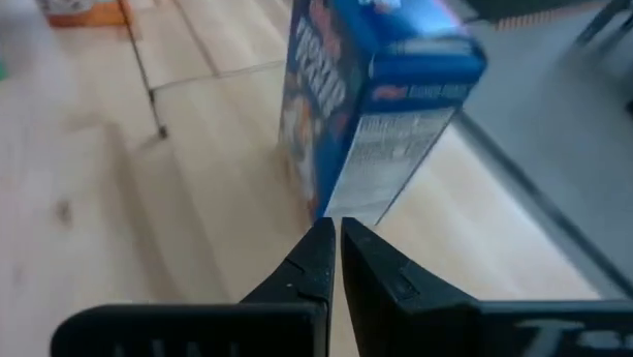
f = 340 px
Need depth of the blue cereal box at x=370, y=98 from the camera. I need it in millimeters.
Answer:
The depth is 103mm.
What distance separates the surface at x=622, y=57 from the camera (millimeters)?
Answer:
2197mm.
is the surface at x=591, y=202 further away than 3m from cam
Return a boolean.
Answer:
False
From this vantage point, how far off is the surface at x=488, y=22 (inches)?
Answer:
86.0in or so.
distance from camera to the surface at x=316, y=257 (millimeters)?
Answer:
Its depth is about 76mm.
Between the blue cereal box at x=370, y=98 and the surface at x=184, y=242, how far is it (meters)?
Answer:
My estimate is 0.170m.
